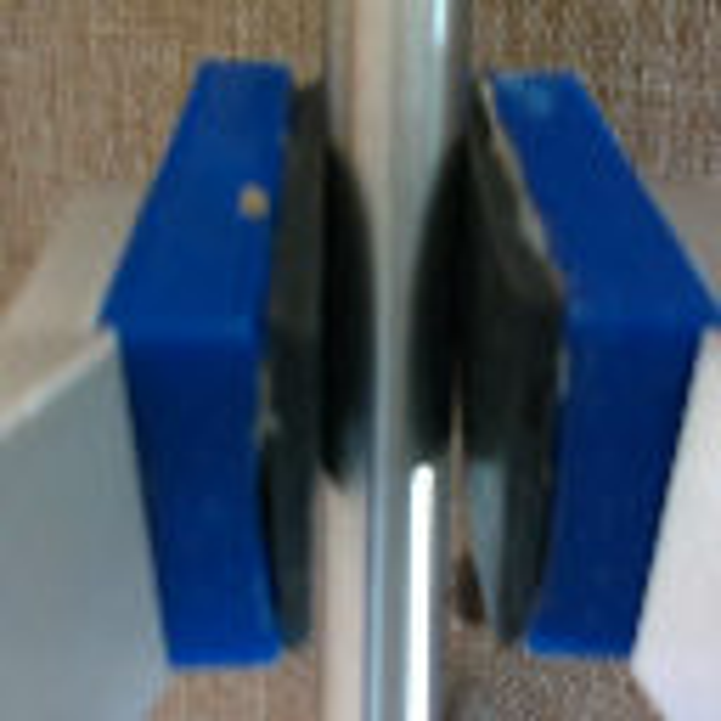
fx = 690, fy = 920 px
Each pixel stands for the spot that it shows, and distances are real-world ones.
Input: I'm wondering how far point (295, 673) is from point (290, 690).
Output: 0.2 inches.
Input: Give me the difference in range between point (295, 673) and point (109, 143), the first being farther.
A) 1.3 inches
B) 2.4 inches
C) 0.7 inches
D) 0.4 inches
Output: B
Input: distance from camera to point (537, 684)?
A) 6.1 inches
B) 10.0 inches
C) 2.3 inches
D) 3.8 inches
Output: B
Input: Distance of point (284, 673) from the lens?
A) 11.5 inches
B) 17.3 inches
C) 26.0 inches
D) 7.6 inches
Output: A
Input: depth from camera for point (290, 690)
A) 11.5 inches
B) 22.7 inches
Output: A
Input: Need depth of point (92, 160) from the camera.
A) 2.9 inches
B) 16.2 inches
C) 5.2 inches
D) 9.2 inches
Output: D
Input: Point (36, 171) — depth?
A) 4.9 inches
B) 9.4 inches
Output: B
